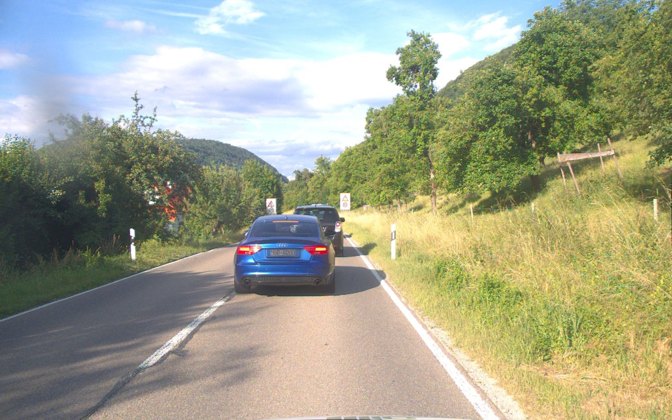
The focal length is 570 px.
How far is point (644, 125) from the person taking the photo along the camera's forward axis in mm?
14310

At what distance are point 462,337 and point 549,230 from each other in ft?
20.3

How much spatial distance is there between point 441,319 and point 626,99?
8338 millimetres

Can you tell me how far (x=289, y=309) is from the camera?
28.3ft

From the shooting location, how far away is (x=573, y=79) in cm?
2586

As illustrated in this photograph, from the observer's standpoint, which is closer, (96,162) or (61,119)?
(96,162)

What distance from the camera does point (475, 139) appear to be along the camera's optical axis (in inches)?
1029

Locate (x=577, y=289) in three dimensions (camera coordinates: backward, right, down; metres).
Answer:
(-7.42, 3.10, 1.04)

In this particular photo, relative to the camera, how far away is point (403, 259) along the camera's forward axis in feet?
51.6

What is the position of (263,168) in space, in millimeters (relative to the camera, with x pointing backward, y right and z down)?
(-79944, -11089, -5122)

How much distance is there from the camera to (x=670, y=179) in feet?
61.1

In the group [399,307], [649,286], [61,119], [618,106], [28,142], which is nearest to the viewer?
[649,286]

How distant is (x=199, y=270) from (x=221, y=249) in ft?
28.0

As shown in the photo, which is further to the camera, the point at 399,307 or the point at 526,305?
the point at 399,307

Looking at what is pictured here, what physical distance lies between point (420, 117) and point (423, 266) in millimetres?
17327

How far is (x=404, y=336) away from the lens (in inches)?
270

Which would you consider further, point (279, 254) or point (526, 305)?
point (279, 254)

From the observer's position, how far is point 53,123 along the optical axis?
84.6 feet

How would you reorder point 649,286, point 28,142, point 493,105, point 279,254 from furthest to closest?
point 493,105 → point 28,142 → point 279,254 → point 649,286

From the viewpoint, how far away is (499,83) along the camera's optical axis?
2381cm

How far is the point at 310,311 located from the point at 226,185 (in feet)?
133

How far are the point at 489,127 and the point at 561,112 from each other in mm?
3217

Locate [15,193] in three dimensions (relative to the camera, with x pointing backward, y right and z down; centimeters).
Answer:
(-1685, -972, -38)
